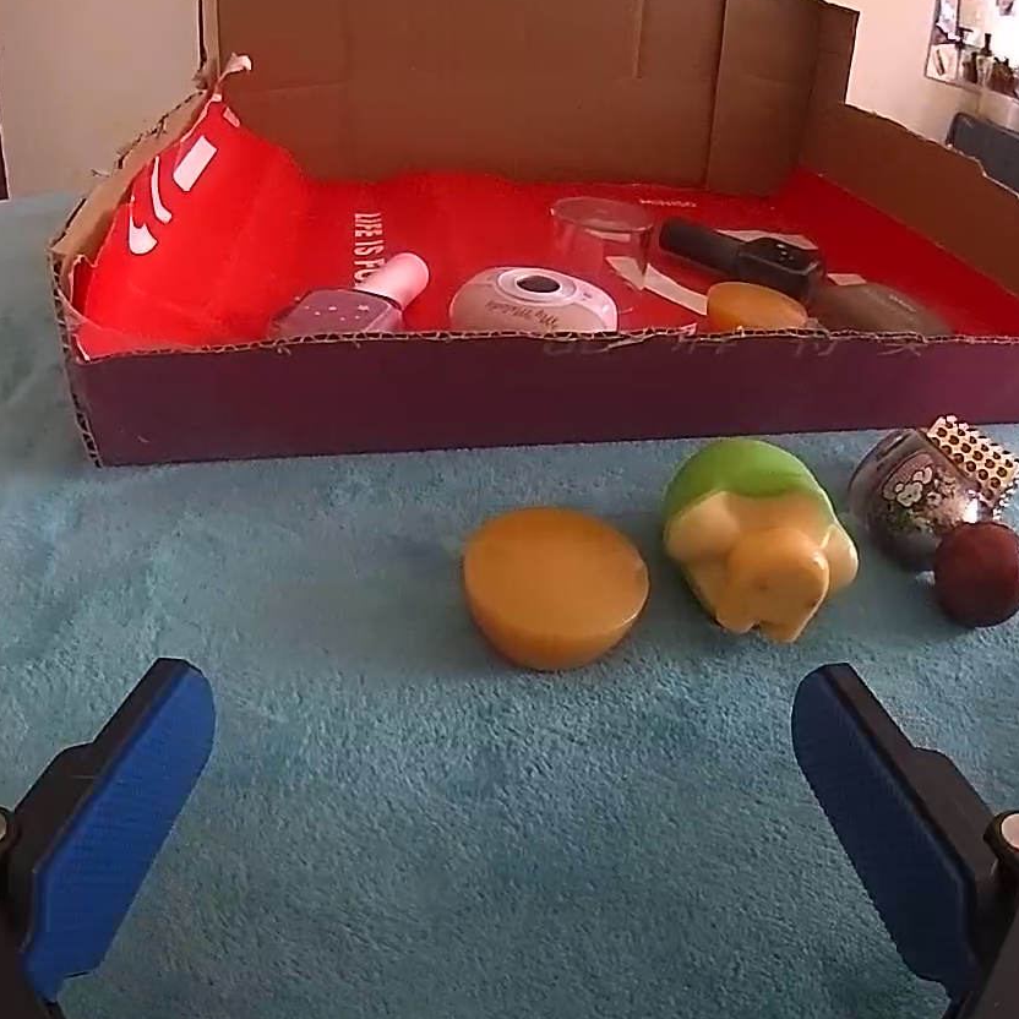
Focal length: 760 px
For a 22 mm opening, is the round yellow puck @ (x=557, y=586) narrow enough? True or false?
false
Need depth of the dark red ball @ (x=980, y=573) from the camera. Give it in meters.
I'd say 0.152 m.
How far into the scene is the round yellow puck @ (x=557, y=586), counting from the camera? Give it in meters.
It's roughly 0.146 m from the lens.
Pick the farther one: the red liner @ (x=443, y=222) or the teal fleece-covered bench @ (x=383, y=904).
The red liner is the more distant one.
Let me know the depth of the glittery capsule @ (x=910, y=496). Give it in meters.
Maybe 0.169 m.
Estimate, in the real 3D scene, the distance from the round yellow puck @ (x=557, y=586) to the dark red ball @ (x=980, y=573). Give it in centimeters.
Approximately 10.3 cm.
